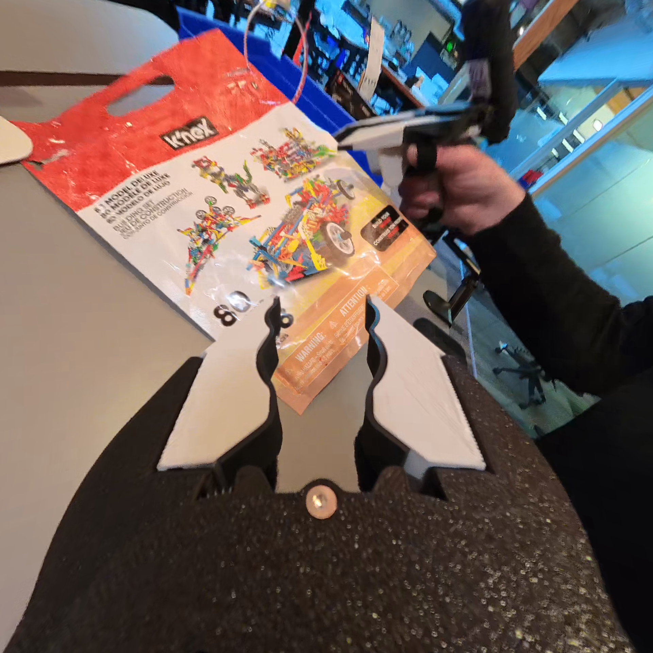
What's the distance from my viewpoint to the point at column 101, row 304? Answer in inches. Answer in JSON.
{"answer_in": 7.8}
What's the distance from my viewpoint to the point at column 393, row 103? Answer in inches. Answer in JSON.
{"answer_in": 96.8}
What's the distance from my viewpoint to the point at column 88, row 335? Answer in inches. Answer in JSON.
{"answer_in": 7.2}
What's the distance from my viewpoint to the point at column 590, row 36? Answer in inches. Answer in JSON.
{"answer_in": 180.9}
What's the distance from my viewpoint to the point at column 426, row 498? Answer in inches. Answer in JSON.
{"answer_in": 2.0}
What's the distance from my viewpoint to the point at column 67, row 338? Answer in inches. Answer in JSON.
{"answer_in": 6.9}
